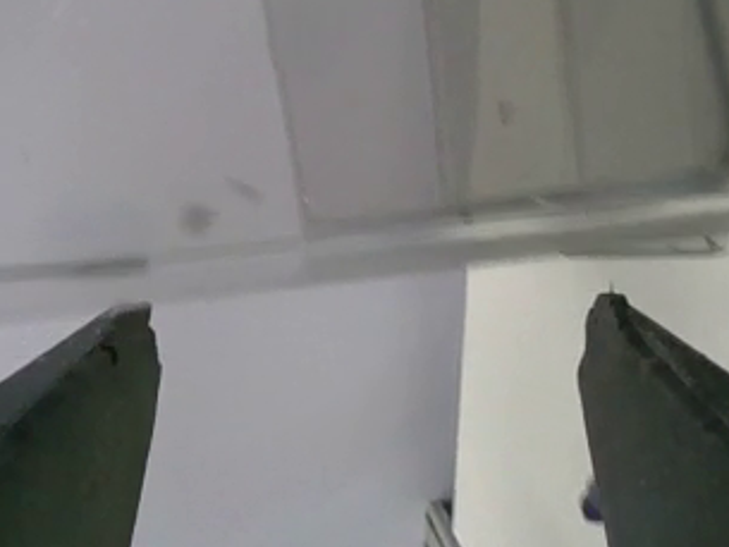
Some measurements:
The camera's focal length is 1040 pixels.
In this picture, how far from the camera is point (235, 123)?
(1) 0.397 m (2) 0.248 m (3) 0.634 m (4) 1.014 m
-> 3
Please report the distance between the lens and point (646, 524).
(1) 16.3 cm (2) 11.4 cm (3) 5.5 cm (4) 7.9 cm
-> 2
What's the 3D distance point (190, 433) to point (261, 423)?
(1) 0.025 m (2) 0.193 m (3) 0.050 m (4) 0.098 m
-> 3
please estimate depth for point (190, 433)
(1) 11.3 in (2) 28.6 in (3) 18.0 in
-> 2
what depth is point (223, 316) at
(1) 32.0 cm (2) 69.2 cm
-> 2
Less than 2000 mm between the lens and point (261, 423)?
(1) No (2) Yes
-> 2
